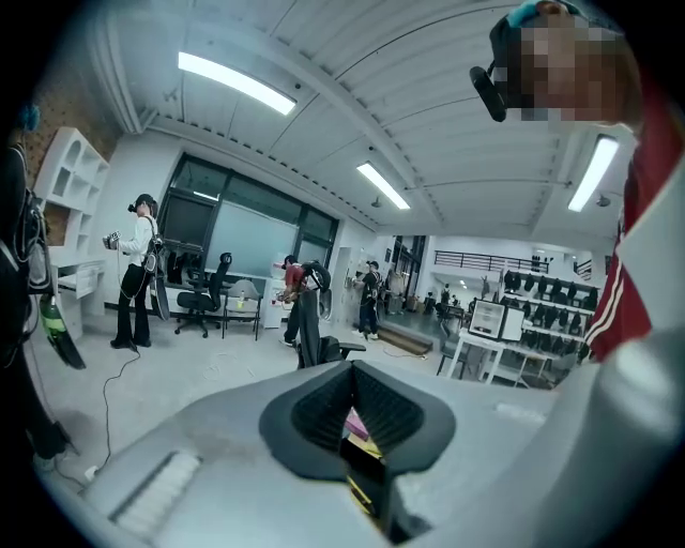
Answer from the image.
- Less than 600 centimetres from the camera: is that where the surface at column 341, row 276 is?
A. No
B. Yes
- B
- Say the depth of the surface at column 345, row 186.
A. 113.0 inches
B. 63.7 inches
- A
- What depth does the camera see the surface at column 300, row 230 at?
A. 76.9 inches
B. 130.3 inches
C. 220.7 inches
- B
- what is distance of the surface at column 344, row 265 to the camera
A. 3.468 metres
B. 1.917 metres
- A
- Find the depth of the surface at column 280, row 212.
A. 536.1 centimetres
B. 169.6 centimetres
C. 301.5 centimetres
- C
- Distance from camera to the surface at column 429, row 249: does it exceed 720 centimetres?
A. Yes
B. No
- B
